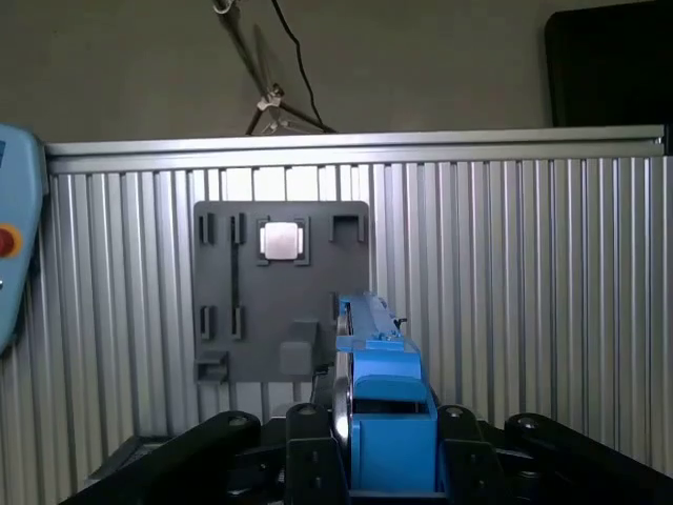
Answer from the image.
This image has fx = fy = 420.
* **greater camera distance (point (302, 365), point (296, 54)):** Point (296, 54).
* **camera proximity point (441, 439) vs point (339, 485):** Point (339, 485).
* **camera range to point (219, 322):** 48.9 cm.
